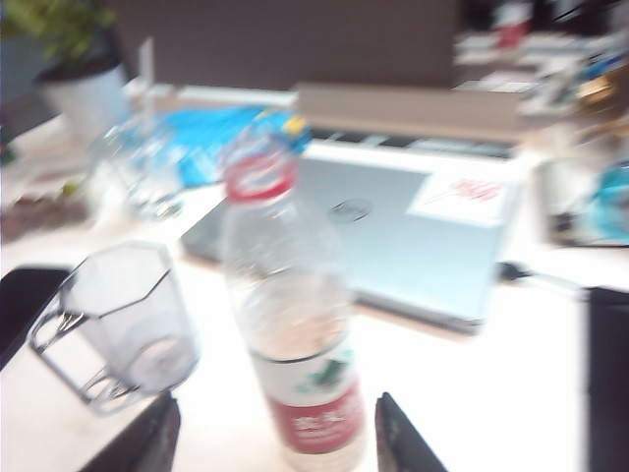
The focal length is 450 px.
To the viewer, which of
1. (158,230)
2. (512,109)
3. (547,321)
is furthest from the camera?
(512,109)

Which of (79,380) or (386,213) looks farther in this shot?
(386,213)

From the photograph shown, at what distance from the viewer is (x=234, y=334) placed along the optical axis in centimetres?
39.8

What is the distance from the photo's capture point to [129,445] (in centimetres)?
7.7

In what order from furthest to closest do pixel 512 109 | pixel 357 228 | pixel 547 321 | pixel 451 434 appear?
pixel 512 109, pixel 357 228, pixel 547 321, pixel 451 434

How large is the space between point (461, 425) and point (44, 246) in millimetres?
510

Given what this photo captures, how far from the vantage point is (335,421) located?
249 millimetres

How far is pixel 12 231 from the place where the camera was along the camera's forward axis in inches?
21.86

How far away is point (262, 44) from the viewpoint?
776 millimetres

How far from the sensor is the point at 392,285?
0.393 metres

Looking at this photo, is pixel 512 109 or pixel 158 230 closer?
pixel 158 230

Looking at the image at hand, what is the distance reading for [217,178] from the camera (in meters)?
0.625

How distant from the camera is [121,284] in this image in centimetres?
35.9

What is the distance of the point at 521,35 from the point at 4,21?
98.6 cm

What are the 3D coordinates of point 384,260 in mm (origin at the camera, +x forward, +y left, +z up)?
(421, -61, -24)

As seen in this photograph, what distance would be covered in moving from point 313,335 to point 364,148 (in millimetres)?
490

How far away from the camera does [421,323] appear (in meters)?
0.383

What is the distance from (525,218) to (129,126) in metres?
0.461

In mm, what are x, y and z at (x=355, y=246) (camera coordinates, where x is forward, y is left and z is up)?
(443, -35, -12)

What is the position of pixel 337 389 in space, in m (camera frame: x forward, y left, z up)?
(0.236, -0.009, -0.082)

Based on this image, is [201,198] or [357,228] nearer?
[357,228]

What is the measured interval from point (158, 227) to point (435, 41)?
460mm

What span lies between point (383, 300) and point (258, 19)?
1.884 ft
